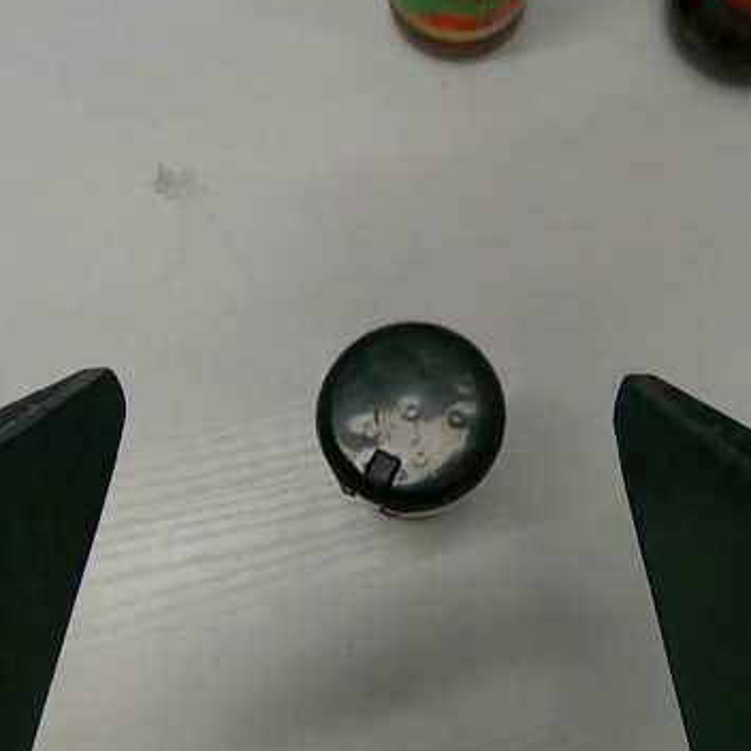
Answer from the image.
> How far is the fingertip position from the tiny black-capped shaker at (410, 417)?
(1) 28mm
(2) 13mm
(1) 28mm
